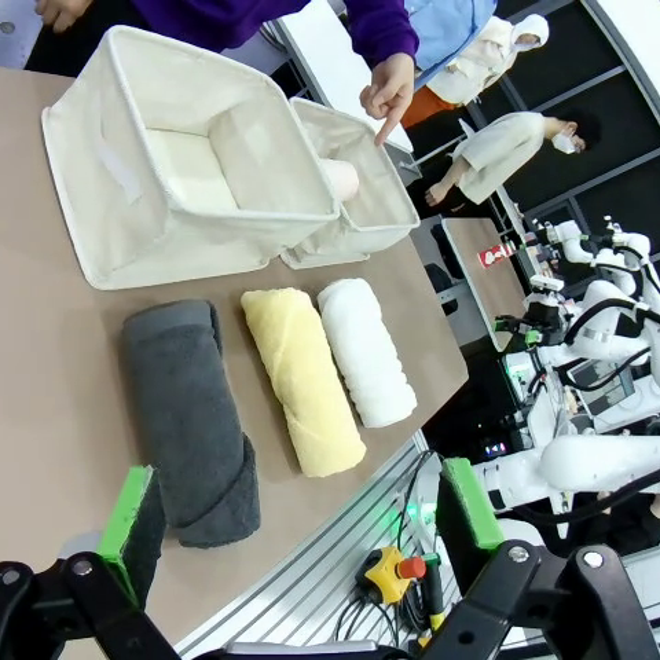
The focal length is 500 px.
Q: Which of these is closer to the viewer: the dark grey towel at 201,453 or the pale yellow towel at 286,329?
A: dark grey towel
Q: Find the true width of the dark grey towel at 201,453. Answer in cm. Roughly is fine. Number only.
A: 8
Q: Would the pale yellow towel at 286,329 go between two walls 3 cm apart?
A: No.
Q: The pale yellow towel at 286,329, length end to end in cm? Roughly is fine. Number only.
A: 21
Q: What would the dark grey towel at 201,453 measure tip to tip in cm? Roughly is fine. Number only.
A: 20
